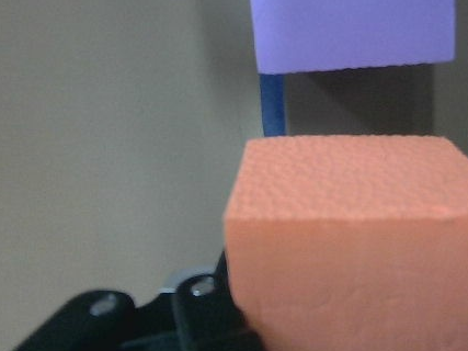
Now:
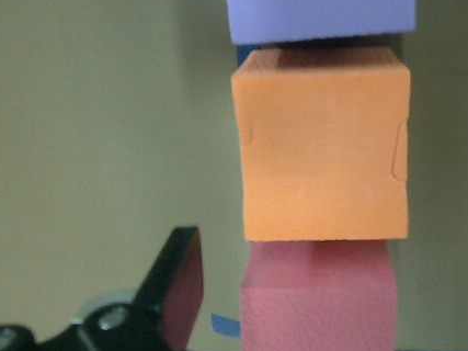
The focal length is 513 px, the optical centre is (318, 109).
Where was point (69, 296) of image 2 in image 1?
hidden
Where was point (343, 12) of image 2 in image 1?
[376, 39]
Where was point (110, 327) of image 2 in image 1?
on the gripper
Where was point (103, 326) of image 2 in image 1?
on the gripper
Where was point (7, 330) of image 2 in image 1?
on the gripper
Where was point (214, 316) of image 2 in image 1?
hidden
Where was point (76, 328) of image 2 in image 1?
on the gripper
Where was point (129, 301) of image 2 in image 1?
on the gripper
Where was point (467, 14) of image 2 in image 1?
out of view
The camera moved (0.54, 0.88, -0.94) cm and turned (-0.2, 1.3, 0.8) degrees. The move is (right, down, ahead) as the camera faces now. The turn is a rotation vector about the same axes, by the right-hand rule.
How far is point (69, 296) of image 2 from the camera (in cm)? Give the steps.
In image 1: hidden, so can't triangulate
Depth ≈ 26.0 cm
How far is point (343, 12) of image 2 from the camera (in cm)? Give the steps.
In image 1: (376, 39)
Lens distortion: small
Without the rotation = (376, 39) rotated by (0.2, -1.3, -0.8) degrees = (363, 37)
Parallax in y = 37 - 12 = 25 px
Pixels from centre = 37 - 109 = -72 px
Depth = (focal length × move down - pixels from centre × move ahead) / parallax = (513 × 0.88 - (-72) × (-0.94)) / 25 = (451.44 - 67.68) / 25 = 383.76 / 25 = 15.4 cm
